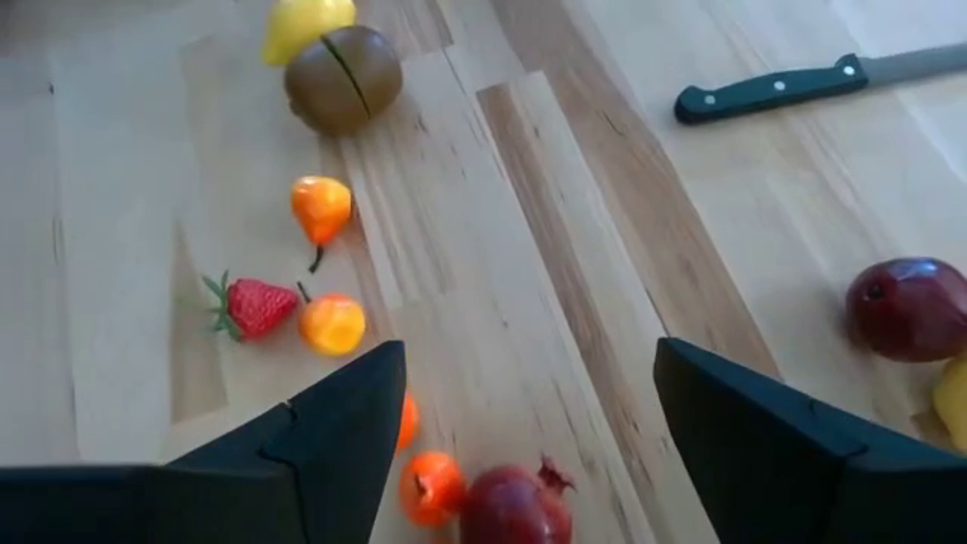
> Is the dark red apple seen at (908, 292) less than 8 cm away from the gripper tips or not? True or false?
False
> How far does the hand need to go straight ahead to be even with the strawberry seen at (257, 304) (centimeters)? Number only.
12.7
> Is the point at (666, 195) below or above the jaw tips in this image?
Above
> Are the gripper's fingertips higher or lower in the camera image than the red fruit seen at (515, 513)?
Higher
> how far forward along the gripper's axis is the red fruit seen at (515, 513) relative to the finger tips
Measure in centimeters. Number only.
5.2
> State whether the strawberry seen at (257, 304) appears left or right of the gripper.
left
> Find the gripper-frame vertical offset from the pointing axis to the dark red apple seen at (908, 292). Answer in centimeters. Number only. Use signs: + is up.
-2.6
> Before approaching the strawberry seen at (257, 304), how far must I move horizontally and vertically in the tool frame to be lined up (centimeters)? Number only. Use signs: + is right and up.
(-12.9, -4.5)
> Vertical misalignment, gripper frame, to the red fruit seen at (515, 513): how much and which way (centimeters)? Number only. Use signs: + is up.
-10.3
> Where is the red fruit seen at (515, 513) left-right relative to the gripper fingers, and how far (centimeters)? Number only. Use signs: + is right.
-0.2
